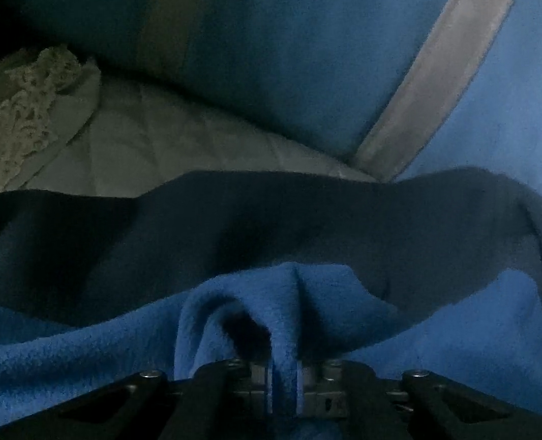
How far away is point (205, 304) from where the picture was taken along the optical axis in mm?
124

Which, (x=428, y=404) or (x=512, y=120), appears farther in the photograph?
(x=512, y=120)

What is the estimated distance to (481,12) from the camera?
0.215 m

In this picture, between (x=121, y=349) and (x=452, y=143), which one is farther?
(x=452, y=143)

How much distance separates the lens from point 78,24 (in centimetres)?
25.7

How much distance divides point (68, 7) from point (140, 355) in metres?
0.291

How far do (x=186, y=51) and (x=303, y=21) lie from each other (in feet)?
0.301

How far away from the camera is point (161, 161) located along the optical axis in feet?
0.798

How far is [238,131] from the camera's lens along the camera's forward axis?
291mm

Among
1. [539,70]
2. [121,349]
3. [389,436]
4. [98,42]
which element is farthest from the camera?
[98,42]

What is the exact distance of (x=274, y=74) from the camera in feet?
0.875

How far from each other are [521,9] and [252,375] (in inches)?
12.00

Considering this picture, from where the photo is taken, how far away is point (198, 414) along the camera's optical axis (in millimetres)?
70

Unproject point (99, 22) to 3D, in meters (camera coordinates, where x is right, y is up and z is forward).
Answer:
(-0.139, 0.165, 0.257)

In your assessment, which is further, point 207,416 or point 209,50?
point 209,50

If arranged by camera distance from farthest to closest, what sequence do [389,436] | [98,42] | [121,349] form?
[98,42] > [121,349] > [389,436]

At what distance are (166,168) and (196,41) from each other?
0.347 feet

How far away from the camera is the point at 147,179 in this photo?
0.226 m

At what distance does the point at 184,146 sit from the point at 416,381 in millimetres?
223

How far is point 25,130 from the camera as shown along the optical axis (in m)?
0.212

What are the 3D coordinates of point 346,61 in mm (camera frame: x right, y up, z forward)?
(52, 113, 249)

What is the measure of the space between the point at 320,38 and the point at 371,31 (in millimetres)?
36

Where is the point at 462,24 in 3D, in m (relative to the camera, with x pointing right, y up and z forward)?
(0.134, 0.145, 0.221)
